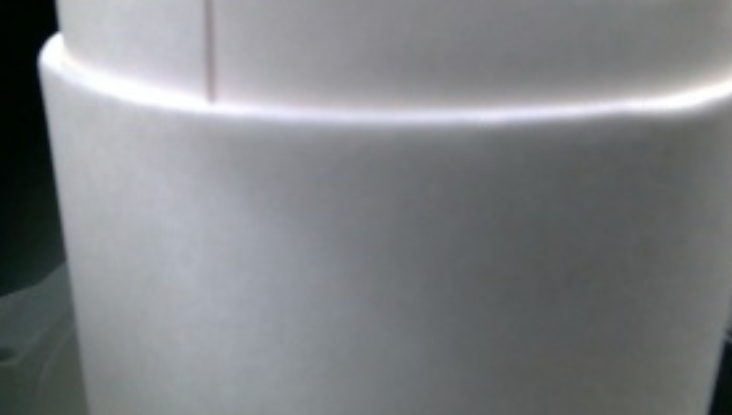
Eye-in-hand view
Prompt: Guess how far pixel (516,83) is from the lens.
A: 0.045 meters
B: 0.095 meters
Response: A: 0.045 meters

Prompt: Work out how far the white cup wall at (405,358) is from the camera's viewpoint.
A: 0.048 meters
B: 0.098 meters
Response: A: 0.048 meters

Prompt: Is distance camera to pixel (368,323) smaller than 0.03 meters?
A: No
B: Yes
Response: A: No

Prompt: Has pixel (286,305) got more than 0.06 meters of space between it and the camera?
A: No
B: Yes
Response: A: No

